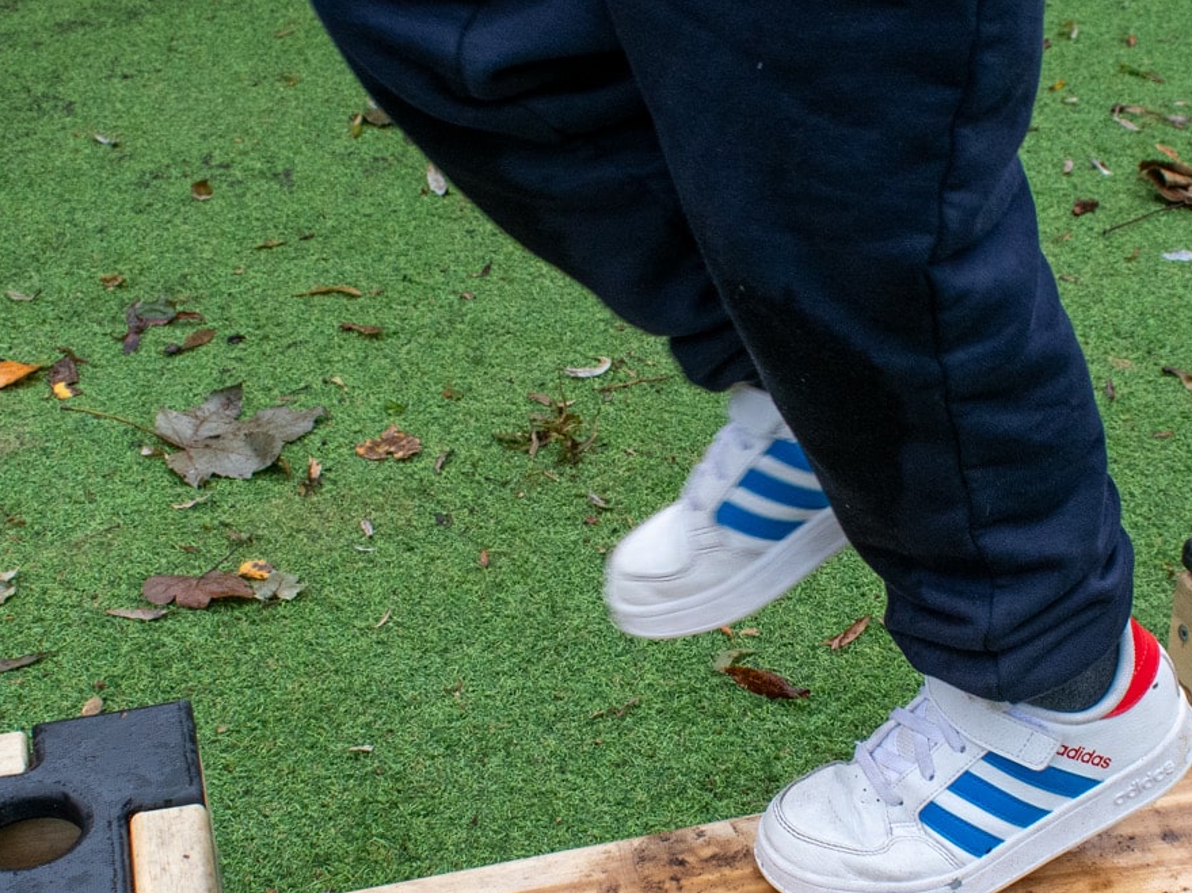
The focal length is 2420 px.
- how long is the white sneaker seen at (974, 790) actually, not in the image
Tell me briefly.
- I'd guess 0.7ft.
- Which is the more distant of the white sneaker seen at (974, 790) and the brown leaf on grass seen at (229, 435)? Tell me briefly.
- The brown leaf on grass is more distant.
- Next, the distance between the white sneaker seen at (974, 790) and the brown leaf on grass seen at (229, 435). Tell me briefly.
- Around 2.4ft.
- how long is the brown leaf on grass seen at (229, 435)
Tell me briefly.
- 0.3ft, roughly.
